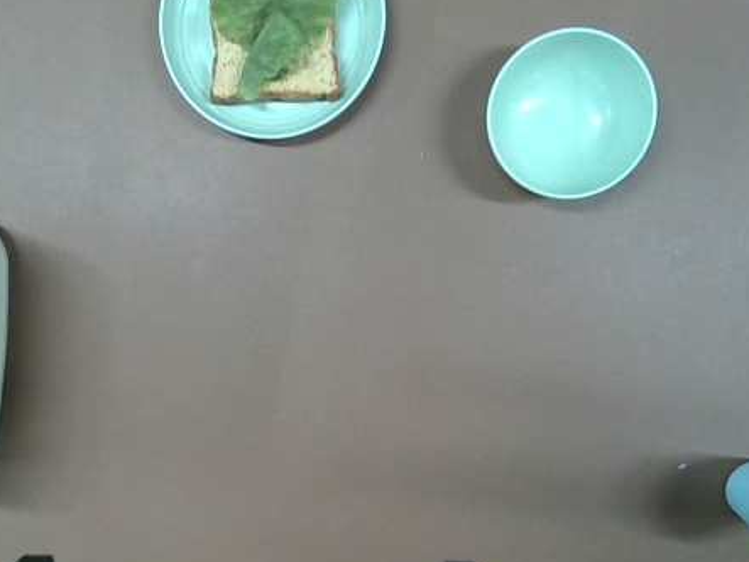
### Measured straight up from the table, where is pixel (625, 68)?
43 mm

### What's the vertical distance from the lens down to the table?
620 mm

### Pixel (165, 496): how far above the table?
0 mm

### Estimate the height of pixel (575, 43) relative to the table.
39 mm

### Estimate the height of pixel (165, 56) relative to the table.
27 mm

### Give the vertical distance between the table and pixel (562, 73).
18 mm

